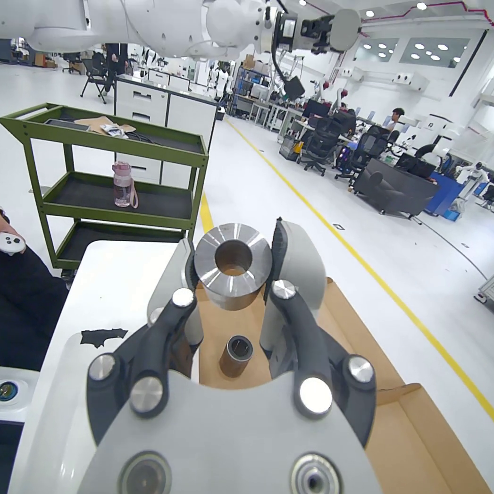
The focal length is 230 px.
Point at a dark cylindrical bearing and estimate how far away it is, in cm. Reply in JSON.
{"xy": [237, 343], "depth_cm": 42.5}
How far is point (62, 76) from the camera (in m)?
4.214
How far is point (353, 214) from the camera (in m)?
2.845
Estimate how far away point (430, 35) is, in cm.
453.0
